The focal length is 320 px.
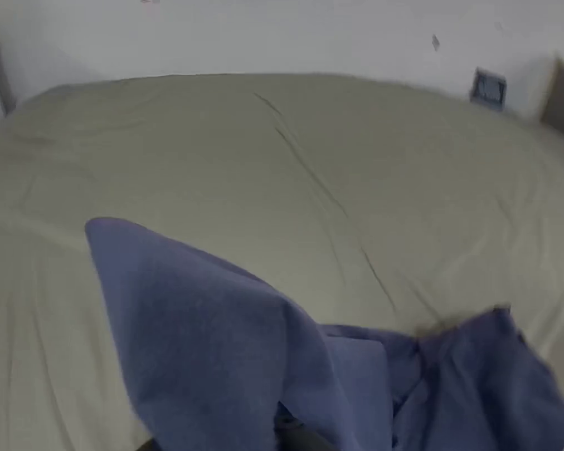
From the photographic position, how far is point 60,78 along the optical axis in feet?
2.955

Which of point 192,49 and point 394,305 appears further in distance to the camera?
point 192,49

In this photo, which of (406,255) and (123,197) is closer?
(406,255)

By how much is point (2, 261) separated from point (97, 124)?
1.312ft

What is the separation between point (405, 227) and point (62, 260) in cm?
41.5

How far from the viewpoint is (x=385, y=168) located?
0.484 meters

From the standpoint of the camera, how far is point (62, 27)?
789 millimetres

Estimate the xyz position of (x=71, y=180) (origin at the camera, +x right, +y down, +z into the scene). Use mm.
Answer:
(-328, -82, 425)

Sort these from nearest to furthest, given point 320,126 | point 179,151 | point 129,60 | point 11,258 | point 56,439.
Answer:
1. point 56,439
2. point 11,258
3. point 179,151
4. point 320,126
5. point 129,60

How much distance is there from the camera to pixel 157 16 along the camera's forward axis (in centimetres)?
84.5

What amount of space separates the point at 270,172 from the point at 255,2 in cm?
76.2

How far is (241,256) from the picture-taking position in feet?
1.067

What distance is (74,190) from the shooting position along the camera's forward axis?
0.407m

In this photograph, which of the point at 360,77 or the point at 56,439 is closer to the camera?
the point at 56,439

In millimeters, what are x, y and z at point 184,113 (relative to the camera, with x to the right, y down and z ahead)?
(-195, -238, 618)

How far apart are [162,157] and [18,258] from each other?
0.265m

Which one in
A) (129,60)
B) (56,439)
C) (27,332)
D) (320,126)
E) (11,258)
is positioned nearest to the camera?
(56,439)

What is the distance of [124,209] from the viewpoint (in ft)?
1.231

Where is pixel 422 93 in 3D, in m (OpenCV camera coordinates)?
(0.442, -0.422, 0.890)

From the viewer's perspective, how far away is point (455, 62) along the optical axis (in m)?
1.017

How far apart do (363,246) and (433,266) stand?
86 mm

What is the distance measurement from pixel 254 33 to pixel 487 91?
93.7 cm

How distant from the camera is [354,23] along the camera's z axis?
0.924 metres
